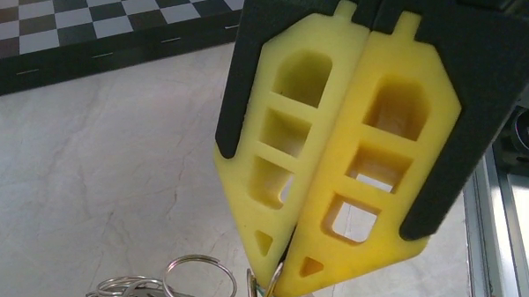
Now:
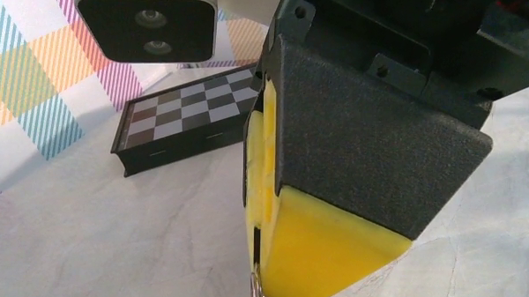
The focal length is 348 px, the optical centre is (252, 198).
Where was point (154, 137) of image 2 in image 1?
[20, 50]
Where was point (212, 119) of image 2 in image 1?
[98, 34]
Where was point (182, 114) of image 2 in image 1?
[57, 22]
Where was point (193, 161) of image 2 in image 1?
[76, 85]
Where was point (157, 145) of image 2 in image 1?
[25, 62]
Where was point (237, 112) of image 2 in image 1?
[130, 28]
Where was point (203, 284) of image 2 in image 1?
[103, 231]
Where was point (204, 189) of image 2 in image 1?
[95, 121]
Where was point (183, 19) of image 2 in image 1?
moved
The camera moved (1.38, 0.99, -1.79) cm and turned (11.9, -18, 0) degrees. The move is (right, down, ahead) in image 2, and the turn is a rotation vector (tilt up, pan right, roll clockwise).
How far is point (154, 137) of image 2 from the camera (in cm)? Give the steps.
Match in image 1: (20, 50)
Lens distortion: small
With the camera's turn undone = (20, 50) rotated by (-11.9, 18, 0) degrees = (163, 143)
Disparity in x = 163 - 154 = 9 px, too small to triangulate
Depth ≈ 46.3 cm
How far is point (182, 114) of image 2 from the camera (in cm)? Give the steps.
Match in image 1: (57, 22)
Lens distortion: small
With the camera's turn undone = (57, 22) rotated by (-11.9, 18, 0) degrees = (191, 119)
Disparity in x = 191 - 182 = 9 px, too small to triangulate
Depth ≈ 49.9 cm
